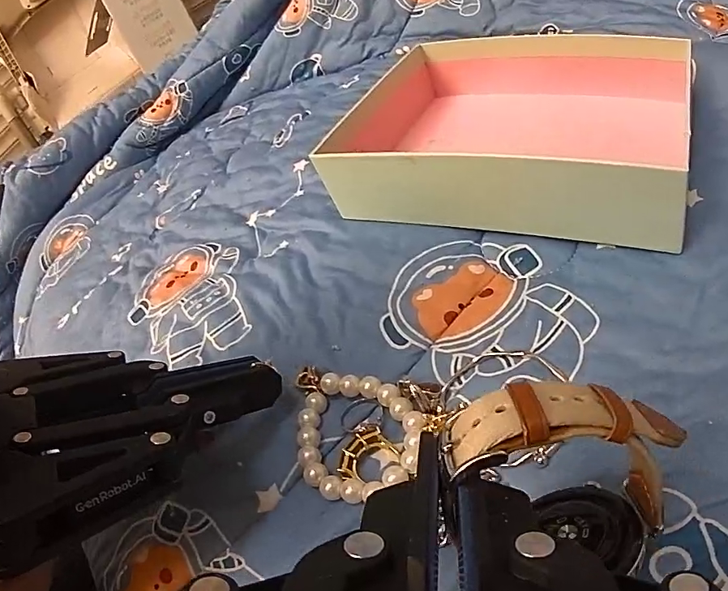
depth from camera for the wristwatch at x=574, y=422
about 9.5 centimeters
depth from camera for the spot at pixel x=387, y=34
about 47.8 centimeters
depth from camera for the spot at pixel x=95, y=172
about 51.2 centimeters
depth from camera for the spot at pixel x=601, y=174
about 18.7 centimeters
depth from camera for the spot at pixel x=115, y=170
about 51.5 centimeters
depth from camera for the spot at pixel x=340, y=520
about 17.1 centimeters
